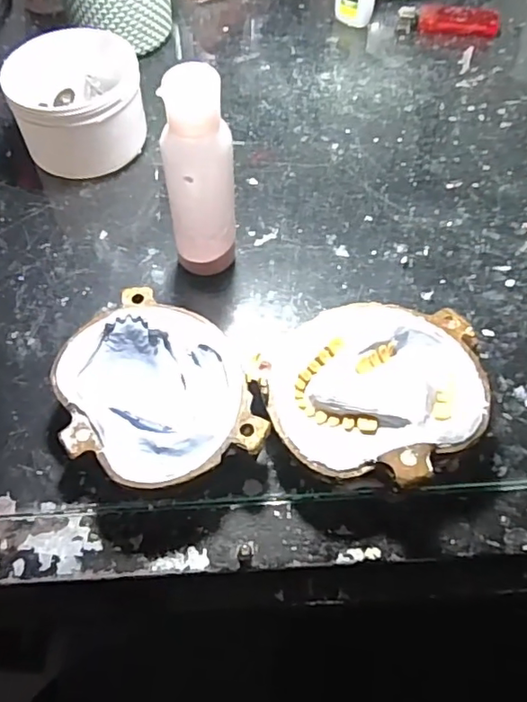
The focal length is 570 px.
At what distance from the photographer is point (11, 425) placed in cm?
30.4

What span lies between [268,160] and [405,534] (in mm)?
274

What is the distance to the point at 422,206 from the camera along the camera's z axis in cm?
39.8

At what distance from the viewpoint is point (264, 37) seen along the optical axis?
0.498 m

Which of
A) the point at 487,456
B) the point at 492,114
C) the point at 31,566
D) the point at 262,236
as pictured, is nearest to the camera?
the point at 31,566

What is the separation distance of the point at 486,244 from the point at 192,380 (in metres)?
0.216

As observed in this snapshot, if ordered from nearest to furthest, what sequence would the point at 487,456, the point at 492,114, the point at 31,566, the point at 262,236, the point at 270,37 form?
the point at 31,566 < the point at 487,456 < the point at 262,236 < the point at 492,114 < the point at 270,37

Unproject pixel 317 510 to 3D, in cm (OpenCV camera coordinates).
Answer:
(2.7, 8.1, 29.0)

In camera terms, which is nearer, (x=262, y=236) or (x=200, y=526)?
(x=200, y=526)

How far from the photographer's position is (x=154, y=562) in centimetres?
27.3

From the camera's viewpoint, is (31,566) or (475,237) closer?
(31,566)

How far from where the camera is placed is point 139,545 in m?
0.278

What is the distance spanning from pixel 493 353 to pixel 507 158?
0.548 feet

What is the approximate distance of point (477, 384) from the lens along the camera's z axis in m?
0.291

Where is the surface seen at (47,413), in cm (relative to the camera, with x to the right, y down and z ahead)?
(-12.3, 3.5, 31.2)

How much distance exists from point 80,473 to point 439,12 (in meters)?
0.473

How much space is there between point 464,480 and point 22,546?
0.226m

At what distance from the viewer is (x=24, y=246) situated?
0.370m

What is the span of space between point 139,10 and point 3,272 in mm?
248

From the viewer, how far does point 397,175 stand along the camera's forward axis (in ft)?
1.353

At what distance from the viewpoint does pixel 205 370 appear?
0.299 m

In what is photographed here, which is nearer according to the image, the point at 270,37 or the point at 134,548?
the point at 134,548

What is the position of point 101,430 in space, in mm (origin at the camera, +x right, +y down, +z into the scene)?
(-81, 40, 277)
